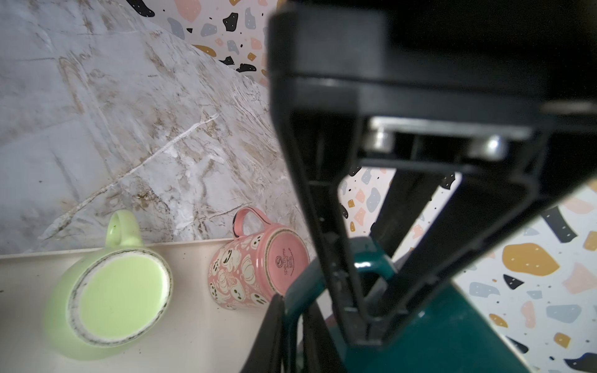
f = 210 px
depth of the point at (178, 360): 9.1 inches
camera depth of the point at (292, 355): 2.9 inches
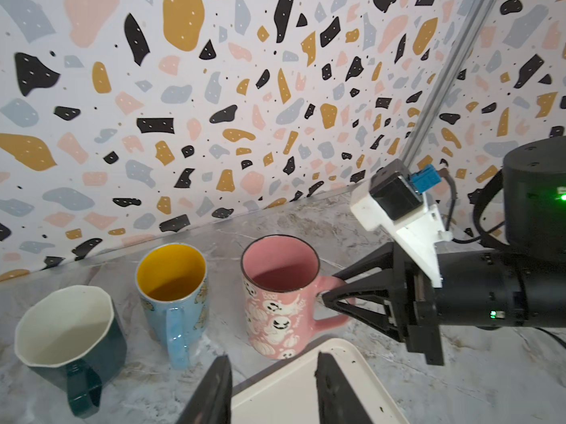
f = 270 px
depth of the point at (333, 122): 23.6 inches
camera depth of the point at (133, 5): 12.3 inches
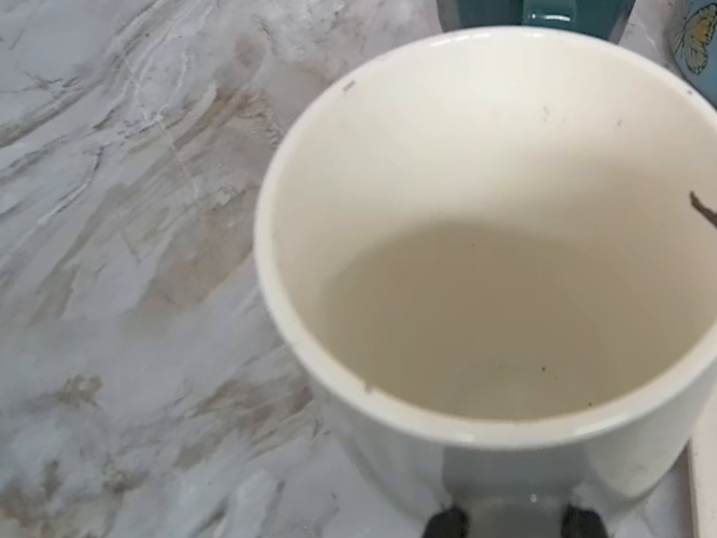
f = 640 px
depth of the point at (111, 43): 12.4 inches
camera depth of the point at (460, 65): 4.7 inches
